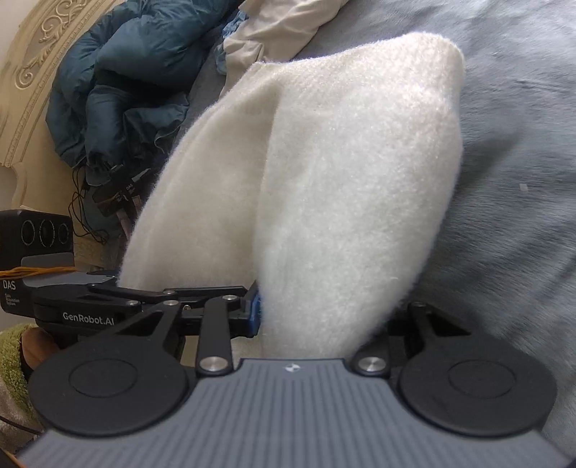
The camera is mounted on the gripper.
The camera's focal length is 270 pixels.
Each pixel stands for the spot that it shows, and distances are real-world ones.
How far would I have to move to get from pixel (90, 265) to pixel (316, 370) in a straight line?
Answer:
114.4 cm
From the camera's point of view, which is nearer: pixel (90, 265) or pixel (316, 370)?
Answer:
Pixel (316, 370)
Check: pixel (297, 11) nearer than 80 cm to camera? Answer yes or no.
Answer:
Yes
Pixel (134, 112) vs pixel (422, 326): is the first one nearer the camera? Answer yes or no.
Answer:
No
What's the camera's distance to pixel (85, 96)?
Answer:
62.3 cm
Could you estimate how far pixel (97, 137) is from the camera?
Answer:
61.9 cm
